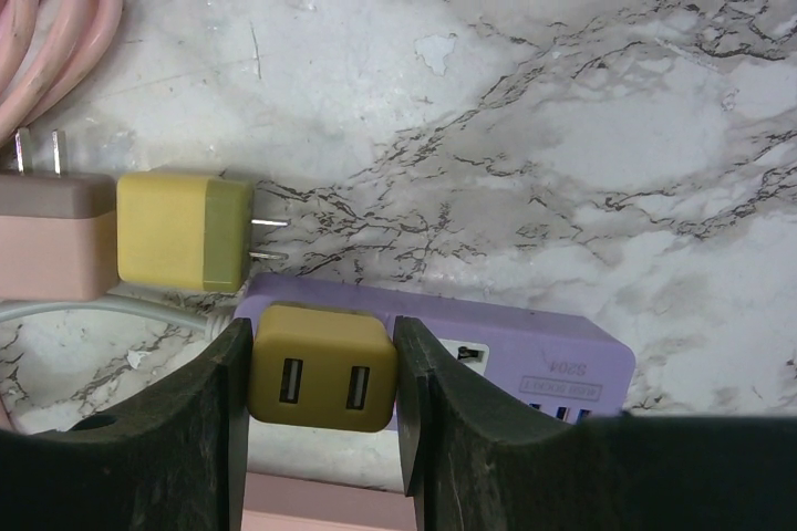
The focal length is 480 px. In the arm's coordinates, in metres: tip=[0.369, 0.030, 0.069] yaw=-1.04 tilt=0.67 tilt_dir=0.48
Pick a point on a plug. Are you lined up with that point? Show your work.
Plug: at (186, 221)
Spot straight below the gripper: (329, 327)
Gap right in the image ≈ -0.050 m
Gap up in the image ≈ 0.030 m
Image right, in the arm's axes = (cos(yaw), sin(yaw)) = (cos(-1.04), sin(-1.04)) = (0.506, -0.862)
Image up, in the arm's axes = (-sin(yaw), cos(yaw)) = (0.862, 0.506)
Move = gap right × image right + gap up × image up = -0.050 × (0.506, -0.862) + 0.030 × (0.862, 0.506) = (0.001, 0.058) m
Goal = tip + move = (0.369, 0.030) + (0.001, 0.058) = (0.370, 0.088) m
Length of the move = √(0.001² + 0.058²) = 0.058 m
Lined up (within 0.02 m)? 0.058 ≥ 0.02, so no
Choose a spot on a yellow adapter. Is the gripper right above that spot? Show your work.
Yellow adapter: at (322, 365)
Spot straight below the gripper: (329, 327)
Gap right in the image ≈ -0.002 m
Gap up in the image ≈ 0.000 m
Image right, in the arm's axes = (cos(yaw), sin(yaw)) = (cos(-1.04), sin(-1.04)) = (0.506, -0.862)
Image up, in the arm's axes = (-sin(yaw), cos(yaw)) = (0.862, 0.506)
Move = gap right × image right + gap up × image up = -0.002 × (0.506, -0.862) + 0.000 × (0.862, 0.506) = (-0.001, 0.002) m
Goal = tip + move = (0.369, 0.030) + (-0.001, 0.002) = (0.368, 0.032) m
Length of the move = √((-0.001)² + 0.002²) = 0.002 m
Lined up (within 0.02 m)? 0.002 < 0.02, so yes
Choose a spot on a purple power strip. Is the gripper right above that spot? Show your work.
Purple power strip: at (545, 354)
Spot straight below the gripper: (329, 327)
Gap right in the image ≈ 0.084 m
Gap up in the image ≈ -0.023 m
Image right, in the arm's axes = (cos(yaw), sin(yaw)) = (cos(-1.04), sin(-1.04)) = (0.506, -0.862)
Image up, in the arm's axes = (-sin(yaw), cos(yaw)) = (0.862, 0.506)
Move = gap right × image right + gap up × image up = 0.084 × (0.506, -0.862) + (-0.023) × (0.862, 0.506) = (0.023, -0.084) m
Goal = tip + move = (0.369, 0.030) + (0.023, -0.084) = (0.392, -0.054) m
Length of the move = √(0.023² + (-0.084)²) = 0.087 m
Lined up (within 0.02 m)? 0.087 ≥ 0.02, so no
